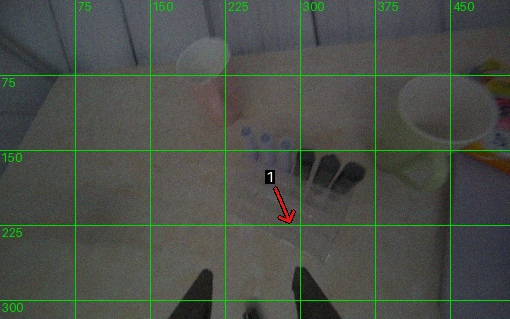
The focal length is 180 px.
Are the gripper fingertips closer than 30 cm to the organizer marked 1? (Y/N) Y
